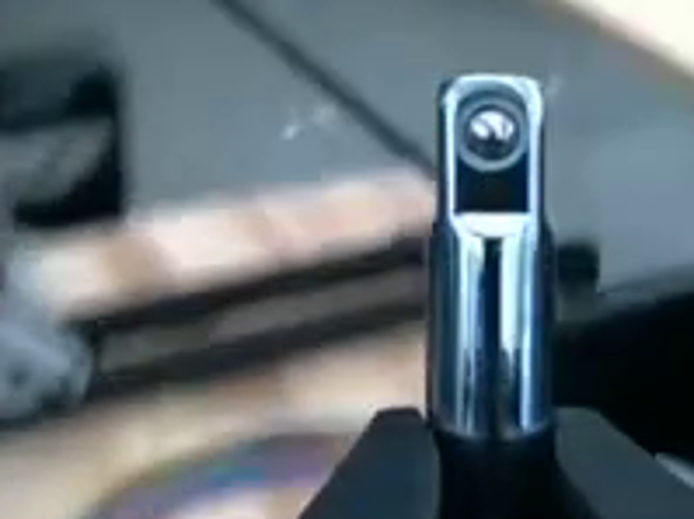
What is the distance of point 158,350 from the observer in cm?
65.5

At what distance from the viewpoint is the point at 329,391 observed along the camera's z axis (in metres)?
0.653

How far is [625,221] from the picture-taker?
7.946 feet

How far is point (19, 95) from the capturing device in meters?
0.282

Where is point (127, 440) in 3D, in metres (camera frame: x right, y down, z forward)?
(-0.117, 0.097, 0.607)

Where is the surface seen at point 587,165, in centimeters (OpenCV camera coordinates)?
(56.6, -22.1, 262.0)

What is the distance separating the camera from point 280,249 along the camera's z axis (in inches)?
30.22

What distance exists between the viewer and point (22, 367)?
1.997 ft

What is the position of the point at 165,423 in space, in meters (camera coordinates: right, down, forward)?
(-0.099, 0.090, 0.619)

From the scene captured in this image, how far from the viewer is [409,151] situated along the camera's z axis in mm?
2580

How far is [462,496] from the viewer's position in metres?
0.094

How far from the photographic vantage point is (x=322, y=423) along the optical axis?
629 mm

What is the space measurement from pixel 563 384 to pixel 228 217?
56.7cm
